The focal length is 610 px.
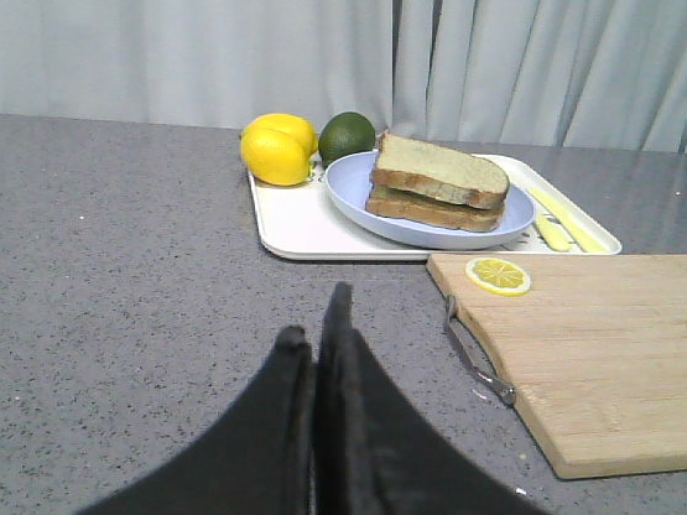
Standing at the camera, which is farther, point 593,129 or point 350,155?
point 593,129

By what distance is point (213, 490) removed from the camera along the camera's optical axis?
0.065m

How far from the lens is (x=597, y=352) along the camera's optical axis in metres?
0.466

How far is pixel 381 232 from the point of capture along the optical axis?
1.890 ft

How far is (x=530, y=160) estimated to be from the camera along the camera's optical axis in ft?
2.871

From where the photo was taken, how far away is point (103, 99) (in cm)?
77.7

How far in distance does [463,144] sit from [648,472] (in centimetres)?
59.1

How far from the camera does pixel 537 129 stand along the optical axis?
948 mm

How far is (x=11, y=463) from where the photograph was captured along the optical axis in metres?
0.332

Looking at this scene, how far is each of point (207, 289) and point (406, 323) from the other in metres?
0.164

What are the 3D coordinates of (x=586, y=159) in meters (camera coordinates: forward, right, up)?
(0.906, 0.357, 0.146)

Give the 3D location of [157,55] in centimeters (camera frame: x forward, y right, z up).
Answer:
(76.6, -23.8, 26.0)

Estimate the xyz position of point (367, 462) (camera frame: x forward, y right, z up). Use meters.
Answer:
(0.075, 0.003, -0.025)

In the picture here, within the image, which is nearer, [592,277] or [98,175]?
[592,277]

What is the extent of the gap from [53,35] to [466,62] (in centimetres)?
54.2

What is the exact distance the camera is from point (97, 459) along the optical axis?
342 millimetres

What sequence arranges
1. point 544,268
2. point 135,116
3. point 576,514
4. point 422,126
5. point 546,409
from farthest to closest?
point 422,126, point 135,116, point 544,268, point 546,409, point 576,514

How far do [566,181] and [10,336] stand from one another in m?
0.680

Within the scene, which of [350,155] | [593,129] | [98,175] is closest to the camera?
[98,175]

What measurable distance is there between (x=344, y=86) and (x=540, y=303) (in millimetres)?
462

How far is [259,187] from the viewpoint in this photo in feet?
2.212

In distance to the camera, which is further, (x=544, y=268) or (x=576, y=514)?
(x=544, y=268)

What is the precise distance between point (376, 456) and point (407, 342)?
0.397 meters
